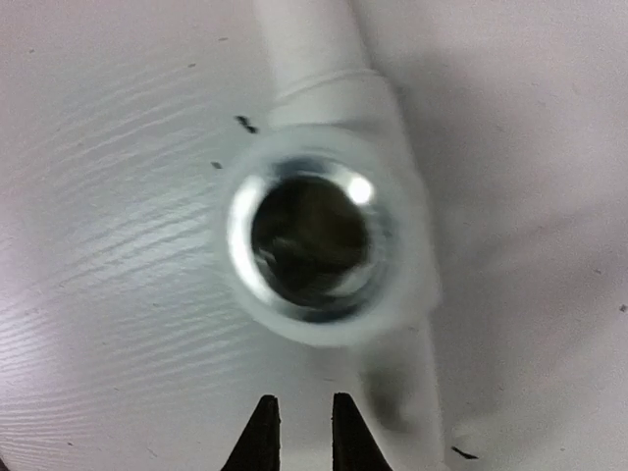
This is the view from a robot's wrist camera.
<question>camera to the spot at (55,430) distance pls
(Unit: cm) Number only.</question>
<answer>12.3</answer>
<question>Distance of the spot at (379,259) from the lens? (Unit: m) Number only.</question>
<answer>0.103</answer>
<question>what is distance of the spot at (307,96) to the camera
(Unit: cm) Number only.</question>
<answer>10.1</answer>
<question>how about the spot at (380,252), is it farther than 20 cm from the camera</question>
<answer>No</answer>
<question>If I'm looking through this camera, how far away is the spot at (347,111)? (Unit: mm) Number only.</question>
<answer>102</answer>
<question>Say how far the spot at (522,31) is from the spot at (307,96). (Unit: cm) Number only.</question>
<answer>9.3</answer>
